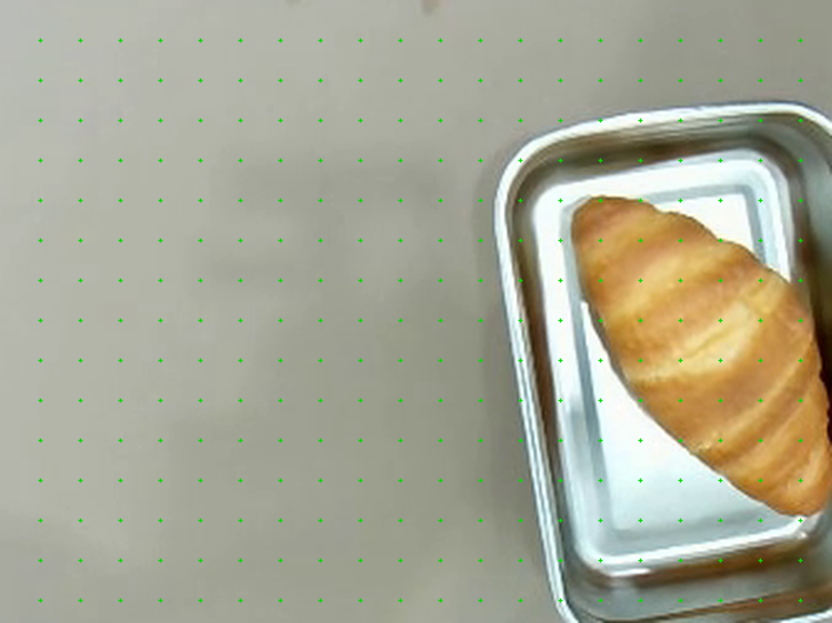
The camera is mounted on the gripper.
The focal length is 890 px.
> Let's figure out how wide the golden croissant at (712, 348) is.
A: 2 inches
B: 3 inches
B: 3 inches
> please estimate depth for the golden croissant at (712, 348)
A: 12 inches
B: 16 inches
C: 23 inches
A: 12 inches
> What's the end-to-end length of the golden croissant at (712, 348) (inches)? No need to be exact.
5 inches
